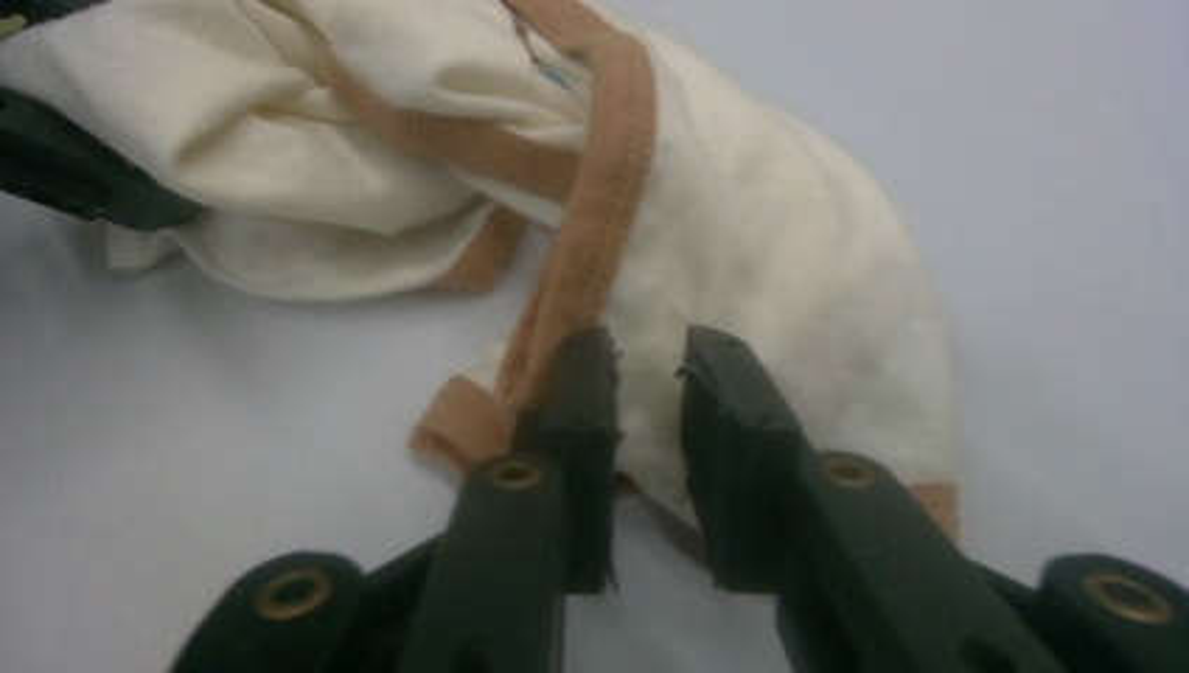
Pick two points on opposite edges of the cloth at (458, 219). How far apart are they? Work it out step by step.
True span: about 14.1 cm
Opposite edges: (95, 133), (944, 334)
Apparent span = sqrt((944 - 95)^2 + (334 - 133)^2) = 872 px
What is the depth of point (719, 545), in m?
0.077
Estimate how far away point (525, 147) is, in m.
0.110
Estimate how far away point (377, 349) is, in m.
0.143
